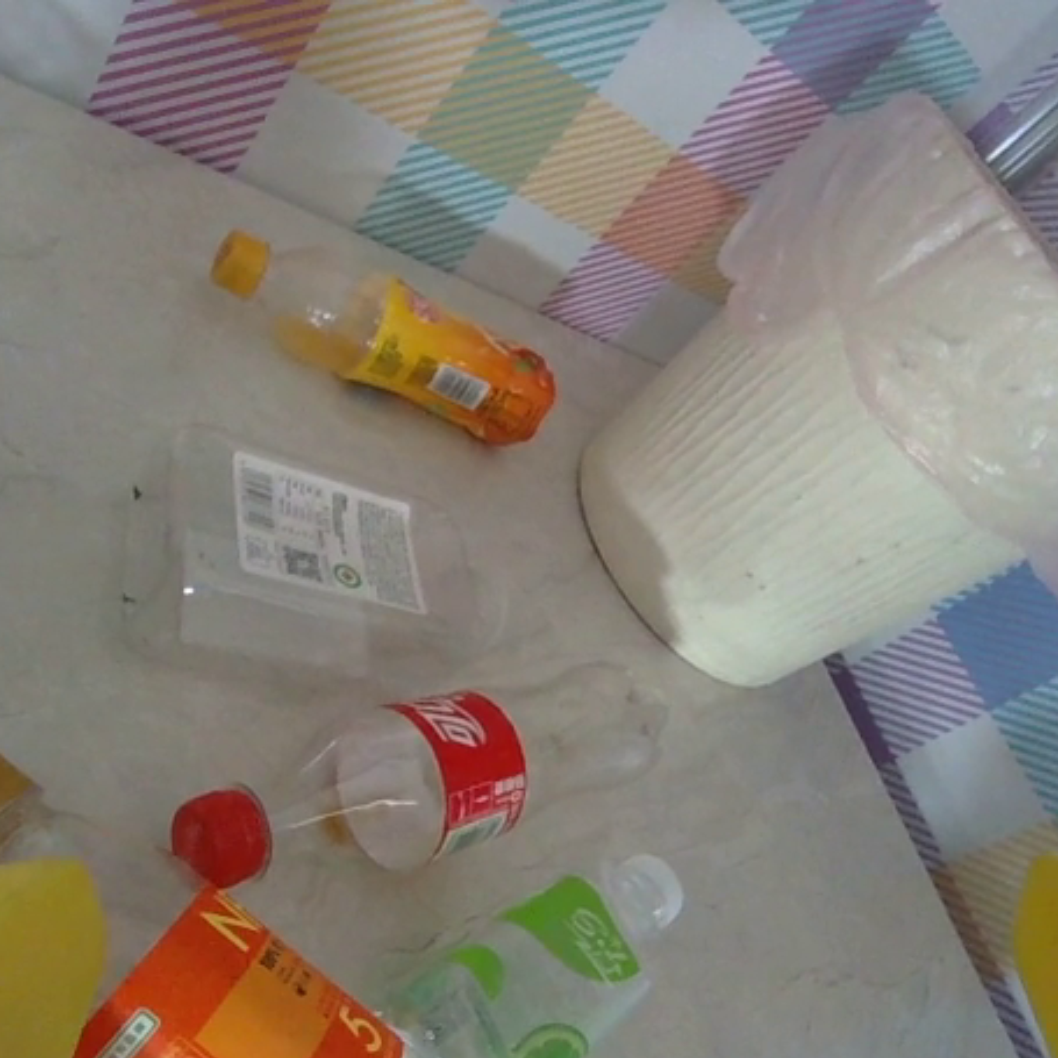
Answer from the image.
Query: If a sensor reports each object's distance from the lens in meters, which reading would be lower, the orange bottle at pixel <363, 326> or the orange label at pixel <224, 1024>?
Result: the orange label
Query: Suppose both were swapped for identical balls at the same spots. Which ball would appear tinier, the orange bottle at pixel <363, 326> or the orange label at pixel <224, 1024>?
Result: the orange bottle
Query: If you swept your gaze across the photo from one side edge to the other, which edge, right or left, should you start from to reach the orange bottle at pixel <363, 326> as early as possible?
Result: left
